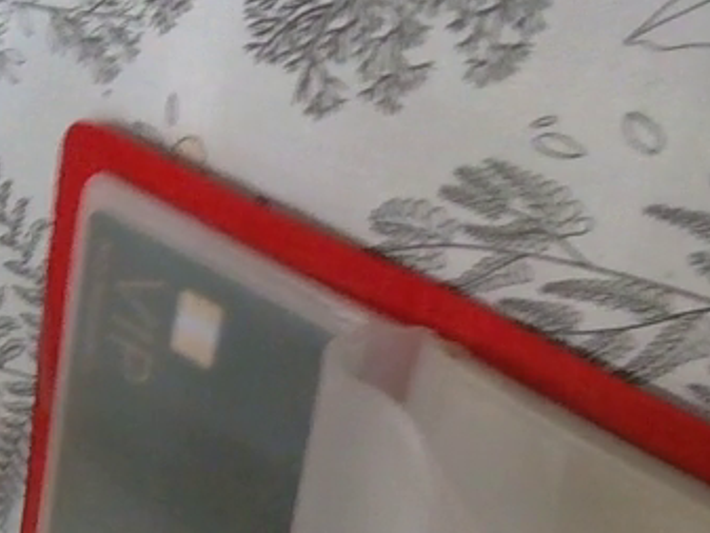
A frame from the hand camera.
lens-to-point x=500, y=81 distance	107 millimeters
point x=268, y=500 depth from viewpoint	128 millimeters
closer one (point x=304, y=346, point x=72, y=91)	point x=304, y=346
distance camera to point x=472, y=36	108 millimeters
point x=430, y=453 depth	112 millimeters
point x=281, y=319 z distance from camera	120 millimeters
